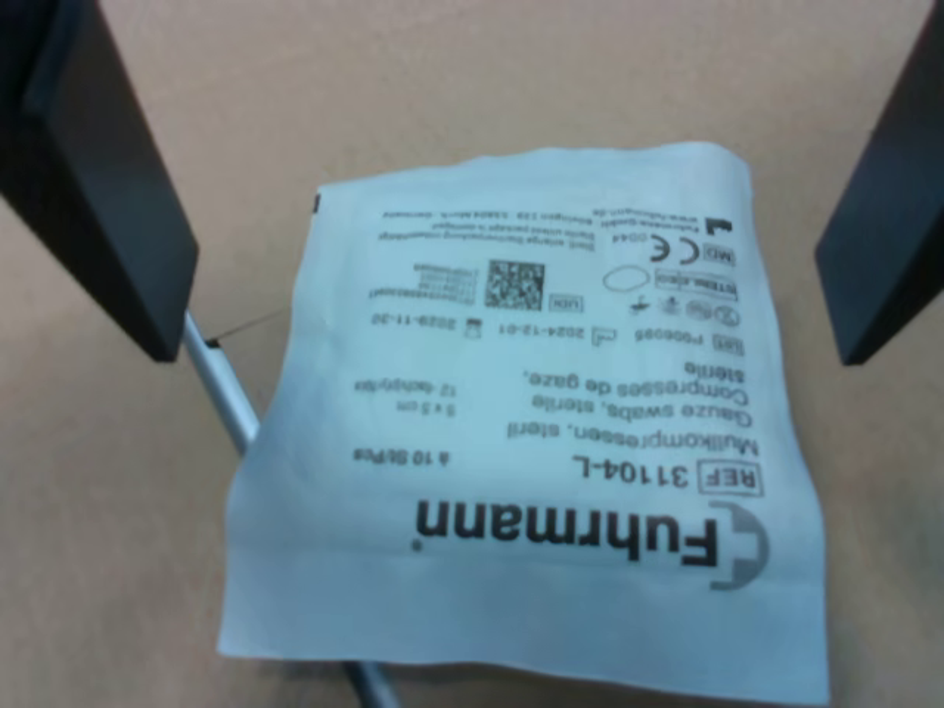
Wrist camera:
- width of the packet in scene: 6.8 centimetres
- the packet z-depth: 11.4 centimetres
